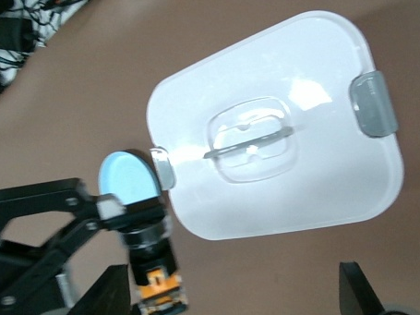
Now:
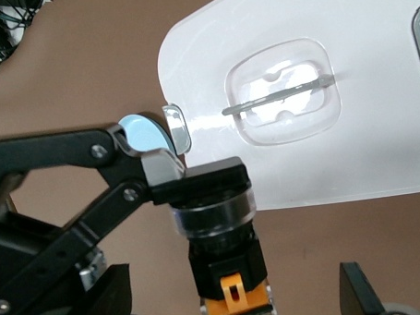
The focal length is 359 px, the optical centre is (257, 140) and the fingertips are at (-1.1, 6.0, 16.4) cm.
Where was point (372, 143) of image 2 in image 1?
[322, 182]
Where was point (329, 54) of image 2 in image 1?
[288, 111]
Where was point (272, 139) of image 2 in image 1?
[245, 178]
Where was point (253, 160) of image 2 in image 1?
[228, 195]
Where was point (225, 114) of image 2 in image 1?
[206, 157]
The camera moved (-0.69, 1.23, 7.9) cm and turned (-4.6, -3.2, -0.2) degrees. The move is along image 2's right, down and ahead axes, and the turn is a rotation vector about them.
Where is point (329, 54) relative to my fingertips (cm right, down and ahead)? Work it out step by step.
Match in image 1: (288, 111)
Lens distortion: small
Corrected for the turn = (288, 111) rotated by (4.6, 3.2, 0.2) degrees = (309, 82)
Shift in y = 82 − 54 = 28 px
Pixels from centre = 82 − 140 = -58 px
Depth = (focal length × move down − pixels from centre × move ahead) ÷ shift = (359 × 1.23 − (-58) × 7.9) ÷ 28 = (441.57 − (-458.2)) ÷ 28 = 899.77 ÷ 28 = 32.1 cm
Right of the camera = (x − centre x) × depth ÷ focal length = (329 − 257) × 32.1 ÷ 359 = 6.4 cm
Down from the camera = (y − centre y) × depth ÷ focal length = (54 − 140) × 32.1 ÷ 359 = -7.7 cm
From the fingertips = (right, down, depth) − fingertips = (6.4, -7.7, 32.1) − (-1.1, 6.0, 16.4) = (7.5, -13.7, 15.7) cm
Between the fingers? no
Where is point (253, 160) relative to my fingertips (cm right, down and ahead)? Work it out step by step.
Match in image 1: (228, 195)
Lens distortion: small
Corrected for the turn = (228, 195) rotated by (4.6, 3.2, 0.2) degrees = (248, 166)
Shift in y = 166 − 160 = 6 px, too small to triangulate
Estimated depth ≈ 40.1 cm
Right of the camera = (x − centre x) × depth ÷ focal length = (253 − 257) × 40.1 ÷ 359 = -0.4 cm
Down from the camera = (y − centre y) × depth ÷ focal length = (160 − 140) × 40.1 ÷ 359 = 2.2 cm
From the fingertips = (right, down, depth) − fingertips = (-0.4, 2.2, 40.1) − (-1.1, 6.0, 16.4) = (0.7, -3.8, 23.7) cm
Between the fingers? no
